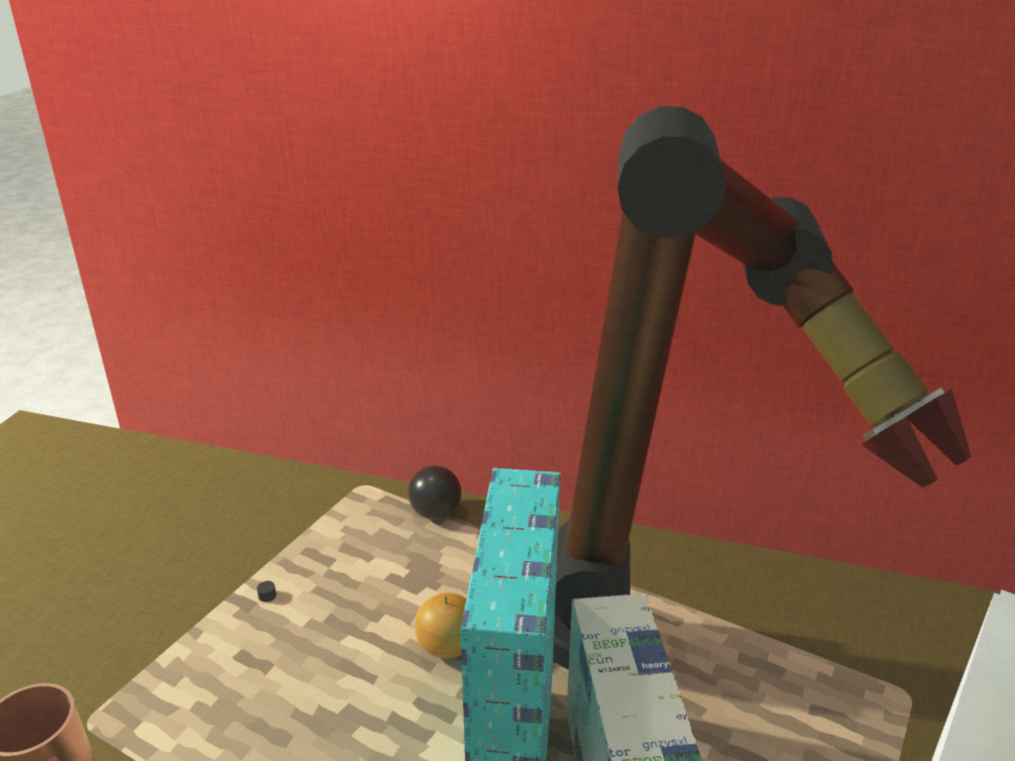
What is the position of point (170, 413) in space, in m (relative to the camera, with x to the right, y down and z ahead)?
(-0.572, 0.056, 1.552)

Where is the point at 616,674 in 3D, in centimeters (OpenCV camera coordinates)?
(8.8, 23.8, 74.0)

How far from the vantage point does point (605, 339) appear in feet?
2.539

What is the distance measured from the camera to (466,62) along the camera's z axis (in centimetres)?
110.9

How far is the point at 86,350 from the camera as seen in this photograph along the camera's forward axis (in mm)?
2953

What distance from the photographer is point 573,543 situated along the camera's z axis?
88.7 cm

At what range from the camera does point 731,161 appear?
3.537ft

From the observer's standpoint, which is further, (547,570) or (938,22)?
(938,22)

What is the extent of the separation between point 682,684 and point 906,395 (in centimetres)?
36.1

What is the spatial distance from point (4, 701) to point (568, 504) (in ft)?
2.696

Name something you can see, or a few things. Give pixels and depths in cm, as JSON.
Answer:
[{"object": "box", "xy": [511, 620], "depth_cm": 62.6}, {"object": "cap", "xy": [266, 591], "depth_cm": 101.5}]

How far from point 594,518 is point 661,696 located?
18.4cm

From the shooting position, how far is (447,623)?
3.010 ft

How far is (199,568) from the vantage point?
3.498 ft

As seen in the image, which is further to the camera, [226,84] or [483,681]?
[226,84]

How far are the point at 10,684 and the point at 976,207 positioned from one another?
1.149 meters

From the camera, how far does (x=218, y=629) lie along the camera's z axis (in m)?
0.984

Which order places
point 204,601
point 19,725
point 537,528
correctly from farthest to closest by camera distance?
point 204,601 → point 19,725 → point 537,528
